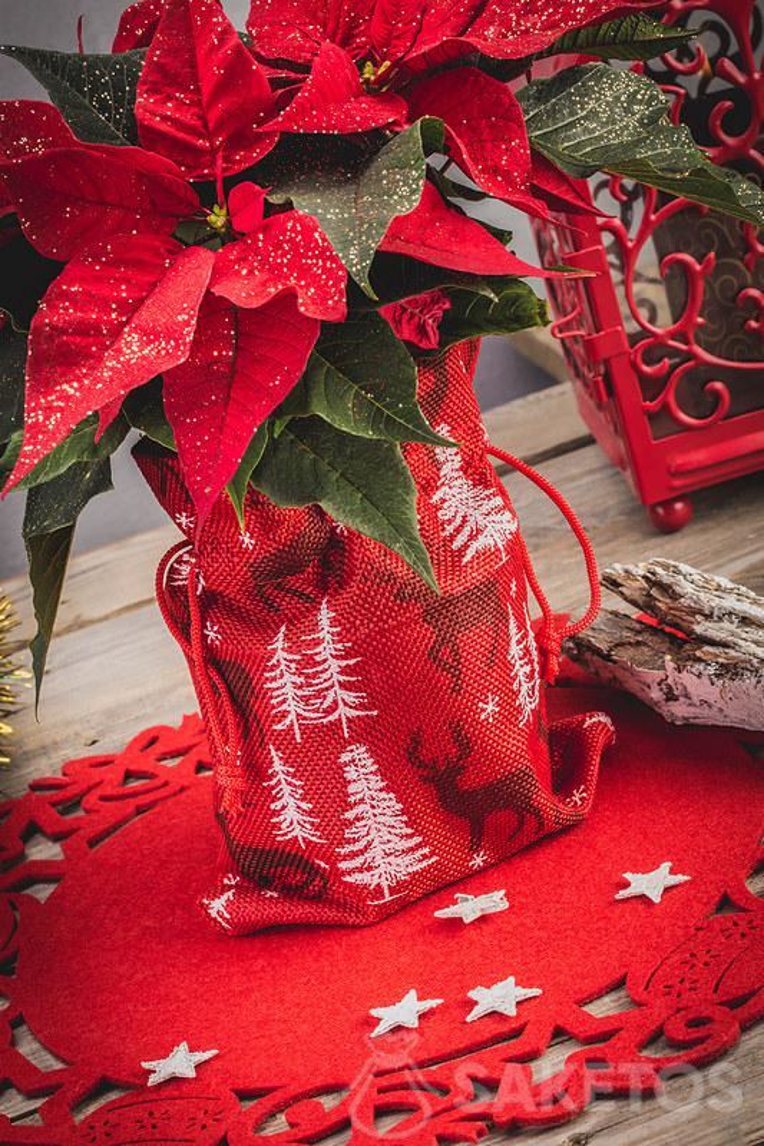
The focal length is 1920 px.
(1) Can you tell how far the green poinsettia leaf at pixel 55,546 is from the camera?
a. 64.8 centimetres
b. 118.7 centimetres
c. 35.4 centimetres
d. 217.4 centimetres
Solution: a. 64.8 centimetres
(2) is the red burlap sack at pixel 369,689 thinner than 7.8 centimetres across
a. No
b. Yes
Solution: a. No
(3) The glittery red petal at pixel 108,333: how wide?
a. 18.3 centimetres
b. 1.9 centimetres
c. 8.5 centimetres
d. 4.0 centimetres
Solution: d. 4.0 centimetres
